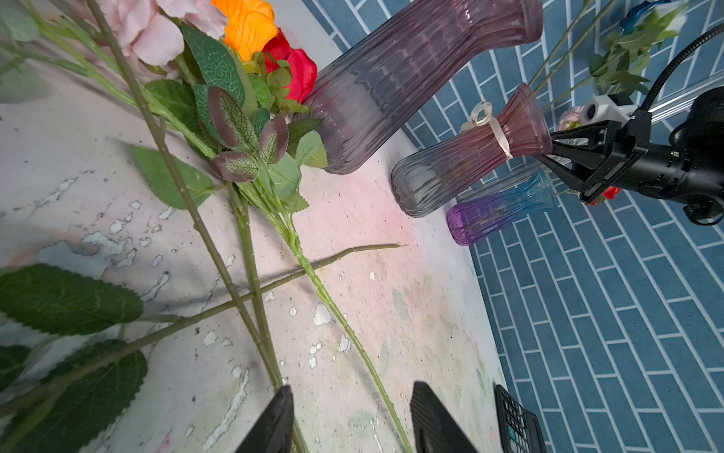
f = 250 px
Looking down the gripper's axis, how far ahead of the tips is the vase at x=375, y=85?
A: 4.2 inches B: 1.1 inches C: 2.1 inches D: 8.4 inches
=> D
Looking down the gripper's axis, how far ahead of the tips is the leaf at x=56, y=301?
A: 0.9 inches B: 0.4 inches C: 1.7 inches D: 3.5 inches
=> B
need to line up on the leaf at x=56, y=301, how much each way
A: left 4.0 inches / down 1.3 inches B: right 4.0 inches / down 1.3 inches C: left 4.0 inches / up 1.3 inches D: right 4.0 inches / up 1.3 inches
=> C
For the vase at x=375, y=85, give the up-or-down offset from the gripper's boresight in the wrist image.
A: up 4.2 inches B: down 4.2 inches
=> A
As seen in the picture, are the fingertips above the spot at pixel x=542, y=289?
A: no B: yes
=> A
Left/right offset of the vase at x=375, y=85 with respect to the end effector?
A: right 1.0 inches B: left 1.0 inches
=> A
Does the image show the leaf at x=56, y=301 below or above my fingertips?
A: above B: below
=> A
